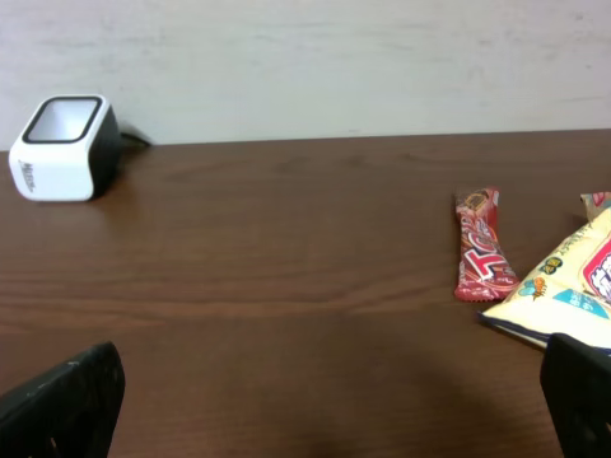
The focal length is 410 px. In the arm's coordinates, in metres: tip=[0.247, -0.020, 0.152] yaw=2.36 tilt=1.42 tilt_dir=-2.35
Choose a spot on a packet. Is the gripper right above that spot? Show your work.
Packet: at (488, 280)
Where the gripper would land: below the picture
Error right in the picture ≈ 0.127 m
Error up in the picture ≈ 0.193 m
Picture right, in the arm's axes = (cos(yaw), sin(yaw)) = (cos(2.36), sin(2.36)) = (-0.710, 0.704)
Picture up, in the arm's axes = (-sin(yaw), cos(yaw)) = (-0.704, -0.710)
Move = error right × picture right + error up × picture up = 0.127 × (-0.710, 0.704) + 0.193 × (-0.704, -0.710) = (-0.226, -0.048) m
Goal = tip + move = (0.247, -0.020) + (-0.226, -0.048) = (0.021, -0.068) m
Length of the move = √((-0.226)² + (-0.048)²) = 0.231 m
Lined up (within 0.02 m)? 0.231 ≥ 0.02, so no
